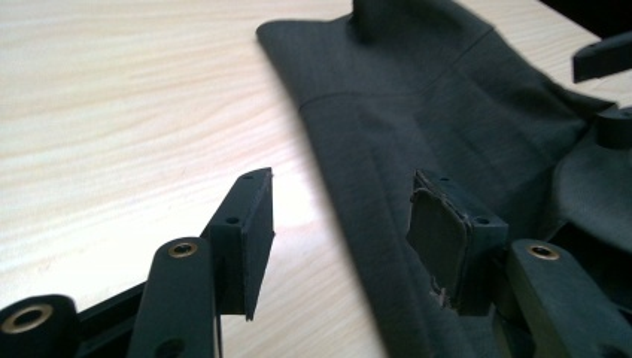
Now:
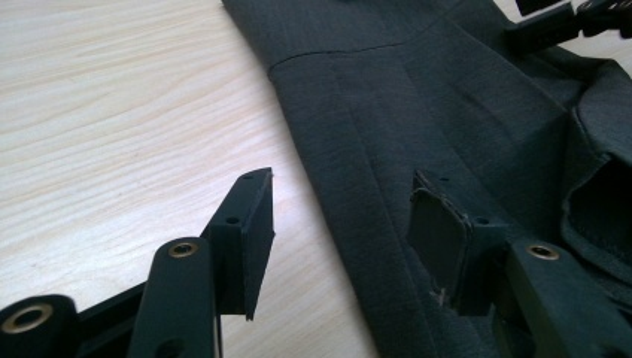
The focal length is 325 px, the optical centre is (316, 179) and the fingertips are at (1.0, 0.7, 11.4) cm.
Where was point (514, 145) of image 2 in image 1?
[508, 193]
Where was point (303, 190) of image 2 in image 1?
[328, 214]
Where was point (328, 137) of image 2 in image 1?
[351, 173]
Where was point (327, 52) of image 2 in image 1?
[350, 95]
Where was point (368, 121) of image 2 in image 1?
[386, 160]
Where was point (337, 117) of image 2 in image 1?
[359, 154]
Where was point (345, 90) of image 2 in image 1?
[366, 130]
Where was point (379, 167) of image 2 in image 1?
[394, 202]
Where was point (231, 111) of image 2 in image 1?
[266, 138]
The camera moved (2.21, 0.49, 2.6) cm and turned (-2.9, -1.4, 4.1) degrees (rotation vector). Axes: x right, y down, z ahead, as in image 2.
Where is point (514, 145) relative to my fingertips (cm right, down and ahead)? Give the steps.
Match in image 1: (508, 193)
Lens distortion: small, but there's too little parallax to triangulate reliably
Estimated depth: about 20.5 cm
Right of the camera: about 12.7 cm
Down from the camera: about -2.2 cm
From the fingertips = (right, down, depth) - fingertips = (12.7, -2.2, 20.5) - (1.0, 0.7, 11.4) = (11.7, -2.9, 9.1) cm
Is that point where the fingertips would close? no
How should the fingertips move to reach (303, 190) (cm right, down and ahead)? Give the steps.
Match in image 1: (328, 214)
Lens distortion: small
Without the rotation = (328, 214) rotated by (2.9, 1.4, -4.1) degrees = (338, 196)
Disparity in x = 338 - 303 = 35 px
Pixels from centre = 338 - 316 = 22 px
Depth = (focal length * move right - pixels from centre * move ahead) / disparity = (325 * 2.21 - 22 * 2.6) / 35 = (718.25 - 57.2) / 35 = 661.05 / 35 = 18.9 cm
Right of the camera = (x - centre x) * depth / focal length = (303 - 316) * 18.9 / 325 = -0.8 cm
Down from the camera = (y - centre y) * depth / focal length = (190 - 179) * 18.9 / 325 = 0.6 cm
From the fingertips = (right, down, depth) - fingertips = (-0.8, 0.6, 18.9) - (1.0, 0.7, 11.4) = (-1.8, -0.1, 7.5) cm
Is that point where the fingertips would close? no
